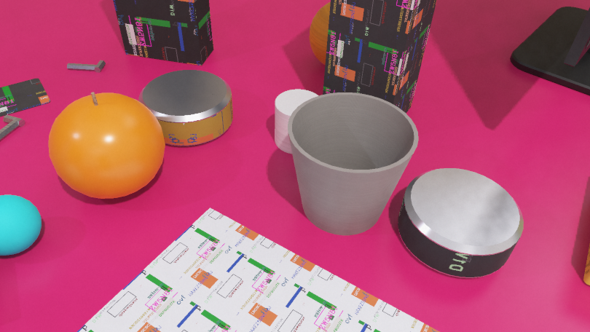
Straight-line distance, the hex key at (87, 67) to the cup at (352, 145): 0.321 m.
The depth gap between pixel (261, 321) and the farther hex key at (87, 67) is 0.213 m.
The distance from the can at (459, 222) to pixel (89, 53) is 0.454 m.
